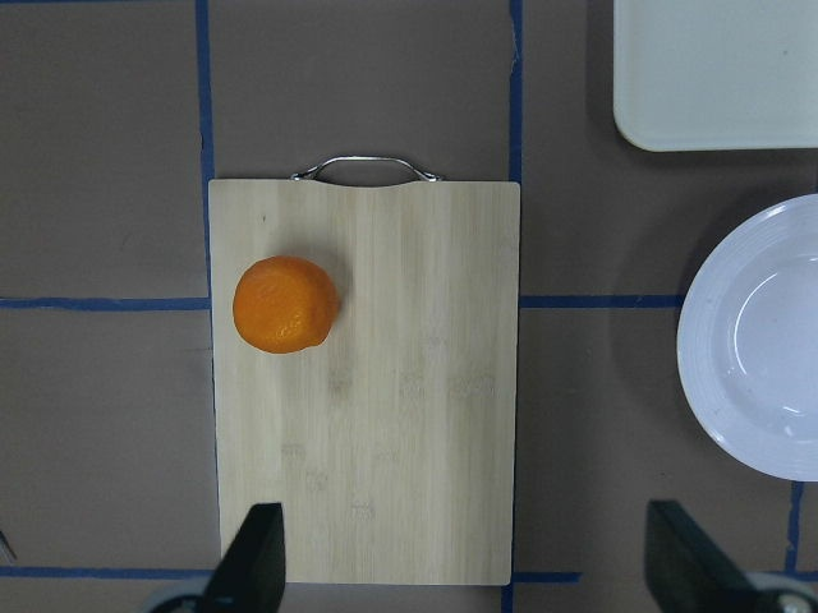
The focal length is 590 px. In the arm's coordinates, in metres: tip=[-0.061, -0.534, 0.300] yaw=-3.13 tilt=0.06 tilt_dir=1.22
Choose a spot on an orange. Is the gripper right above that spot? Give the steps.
Orange: at (285, 300)
Going straight down, the gripper lands at: (437, 322)
Error right in the picture ≈ -0.099 m
Error up in the picture ≈ 0.027 m
Picture right, in the arm's axes = (cos(yaw), sin(yaw)) = (cos(-3.13), sin(-3.13)) = (-1.000, -0.012)
Picture up, in the arm's axes = (-sin(yaw), cos(yaw)) = (0.012, -1.000)
Move = error right × picture right + error up × picture up = -0.099 × (-1.000, -0.012) + 0.027 × (0.012, -1.000) = (0.099, -0.026) m
Target = tip + move = (-0.061, -0.534) + (0.099, -0.026) = (0.038, -0.560) m
Distance to move = √(0.099² + (-0.026)²) = 0.102 m
Lined up (within 0.02 m)? 0.102 ≥ 0.02, so no
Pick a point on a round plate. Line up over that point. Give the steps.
Round plate: at (748, 325)
Going straight down, the gripper lands at: (437, 322)
Error right in the picture ≈ 0.232 m
Error up in the picture ≈ -0.004 m
Picture right, in the arm's axes = (cos(yaw), sin(yaw)) = (cos(-3.13), sin(-3.13)) = (-1.000, -0.012)
Picture up, in the arm's axes = (-sin(yaw), cos(yaw)) = (0.012, -1.000)
Move = error right × picture right + error up × picture up = 0.232 × (-1.000, -0.012) + (-0.004) × (0.012, -1.000) = (-0.232, 0.001) m
Target = tip + move = (-0.061, -0.534) + (-0.232, 0.001) = (-0.293, -0.533) m
Distance to move = √((-0.232)² + 0.001²) = 0.232 m
Already lined up (within 0.02 m)? 0.232 ≥ 0.02, so no
